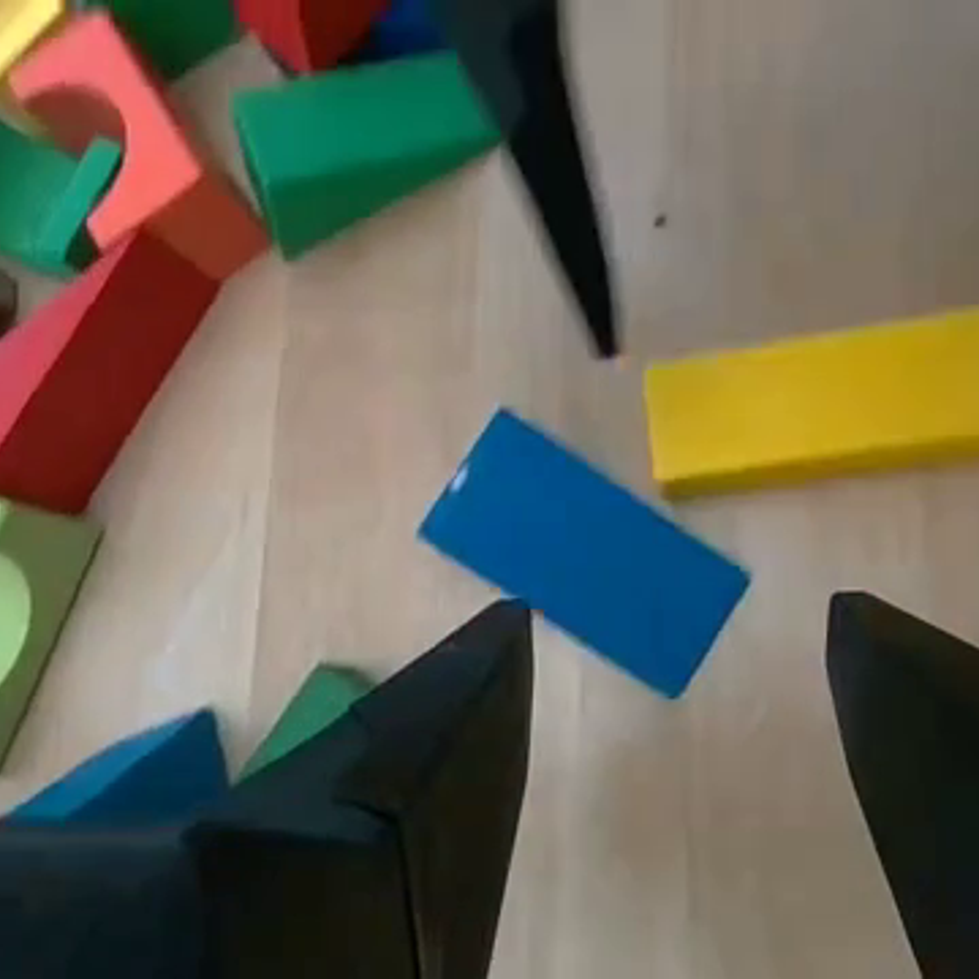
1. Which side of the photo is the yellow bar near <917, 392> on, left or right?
right
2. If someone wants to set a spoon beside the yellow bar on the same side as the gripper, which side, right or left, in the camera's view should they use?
left
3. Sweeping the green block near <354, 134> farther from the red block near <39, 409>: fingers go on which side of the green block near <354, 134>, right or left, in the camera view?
left
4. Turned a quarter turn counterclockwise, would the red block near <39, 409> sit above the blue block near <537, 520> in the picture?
no
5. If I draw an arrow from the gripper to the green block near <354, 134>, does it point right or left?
left
